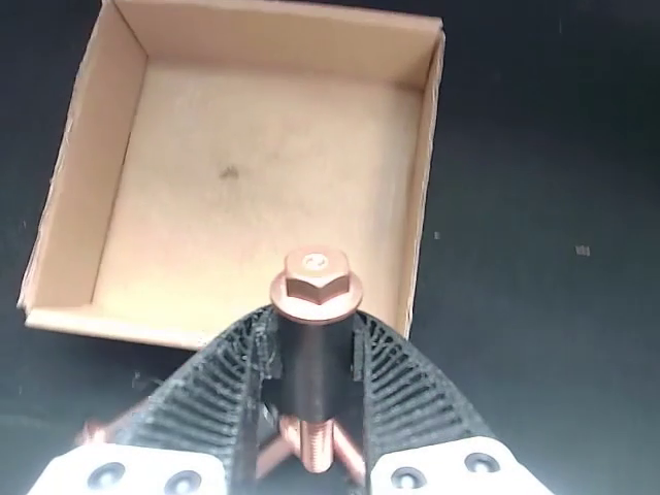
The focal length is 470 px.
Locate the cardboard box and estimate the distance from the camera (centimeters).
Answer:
(422, 175), 21.4 centimeters

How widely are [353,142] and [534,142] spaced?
9.2cm

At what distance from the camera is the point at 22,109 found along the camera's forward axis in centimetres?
25.4

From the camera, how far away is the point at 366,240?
0.757 ft

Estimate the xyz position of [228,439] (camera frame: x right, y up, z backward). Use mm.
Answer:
(-18, -36, -84)

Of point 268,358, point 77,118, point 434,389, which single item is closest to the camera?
point 434,389

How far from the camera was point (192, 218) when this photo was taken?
23.8 cm

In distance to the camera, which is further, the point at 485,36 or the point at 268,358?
the point at 485,36

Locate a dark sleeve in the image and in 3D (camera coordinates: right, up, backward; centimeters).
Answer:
(310, 372), at (-0.4, -3.4, -12.0)

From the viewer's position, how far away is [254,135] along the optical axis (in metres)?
0.24

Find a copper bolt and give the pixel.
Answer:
(315, 289)

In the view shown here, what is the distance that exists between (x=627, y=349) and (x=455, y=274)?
84 millimetres

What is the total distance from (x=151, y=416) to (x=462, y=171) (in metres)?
0.19

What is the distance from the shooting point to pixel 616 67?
0.24 metres

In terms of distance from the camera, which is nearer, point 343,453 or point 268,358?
point 268,358

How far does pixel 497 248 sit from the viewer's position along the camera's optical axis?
0.751 feet

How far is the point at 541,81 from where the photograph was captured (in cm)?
24.4

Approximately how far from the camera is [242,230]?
0.772 ft

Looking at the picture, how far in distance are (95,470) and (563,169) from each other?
234 mm

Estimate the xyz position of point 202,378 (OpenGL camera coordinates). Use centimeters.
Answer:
(-2.6, -2.9, -9.7)
